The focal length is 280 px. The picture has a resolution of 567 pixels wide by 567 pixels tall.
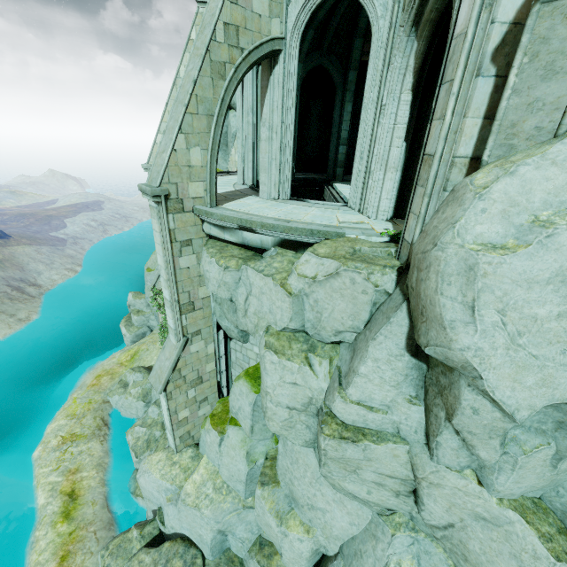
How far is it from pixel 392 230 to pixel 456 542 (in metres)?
5.83

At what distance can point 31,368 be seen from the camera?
25.7 m

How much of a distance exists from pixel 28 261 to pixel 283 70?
40.7 meters

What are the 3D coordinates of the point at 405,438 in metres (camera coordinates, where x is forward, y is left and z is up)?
(4.79, -2.06, -2.62)

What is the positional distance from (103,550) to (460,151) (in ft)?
60.5

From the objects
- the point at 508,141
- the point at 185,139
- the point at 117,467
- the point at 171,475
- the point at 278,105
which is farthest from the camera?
the point at 117,467

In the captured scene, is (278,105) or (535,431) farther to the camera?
(278,105)

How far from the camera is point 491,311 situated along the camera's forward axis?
9.37ft

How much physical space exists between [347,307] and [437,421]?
221cm

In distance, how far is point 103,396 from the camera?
65.2 ft

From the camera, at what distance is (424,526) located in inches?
214

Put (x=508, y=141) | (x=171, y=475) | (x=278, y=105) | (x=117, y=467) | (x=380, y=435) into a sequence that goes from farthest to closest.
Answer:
(x=117, y=467) → (x=171, y=475) → (x=278, y=105) → (x=380, y=435) → (x=508, y=141)

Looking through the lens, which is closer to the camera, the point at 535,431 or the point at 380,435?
the point at 535,431

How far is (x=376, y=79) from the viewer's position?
7570mm

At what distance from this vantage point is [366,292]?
196 inches

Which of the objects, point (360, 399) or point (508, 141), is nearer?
point (508, 141)

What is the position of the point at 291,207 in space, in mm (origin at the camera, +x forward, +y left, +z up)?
(9102, -270, 2432)

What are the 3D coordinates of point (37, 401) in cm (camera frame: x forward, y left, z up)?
(2209, 1916, -922)

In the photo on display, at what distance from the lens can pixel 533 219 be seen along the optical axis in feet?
9.34

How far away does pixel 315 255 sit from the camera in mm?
5855

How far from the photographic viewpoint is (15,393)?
23.1 metres

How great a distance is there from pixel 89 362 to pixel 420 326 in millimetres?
27493

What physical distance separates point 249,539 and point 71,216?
195 feet
